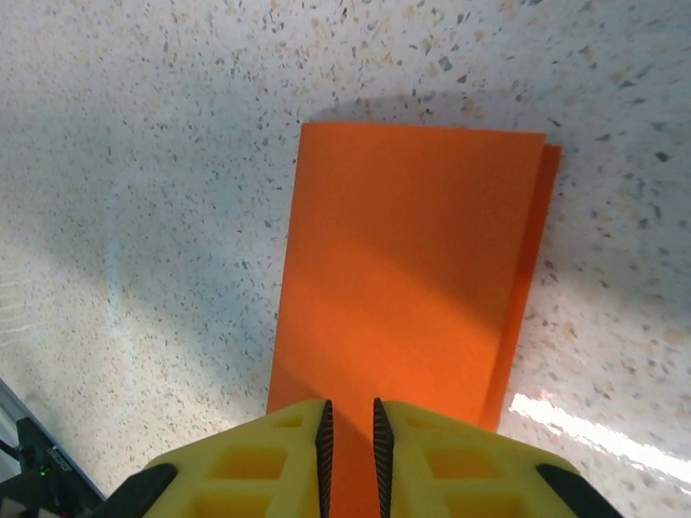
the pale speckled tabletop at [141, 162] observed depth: 0.242 m.
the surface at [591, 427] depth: 0.122 m.
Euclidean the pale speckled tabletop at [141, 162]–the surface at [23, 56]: 0.179 m.
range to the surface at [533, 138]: 0.107 m.
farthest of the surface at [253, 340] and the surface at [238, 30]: The surface at [253, 340].
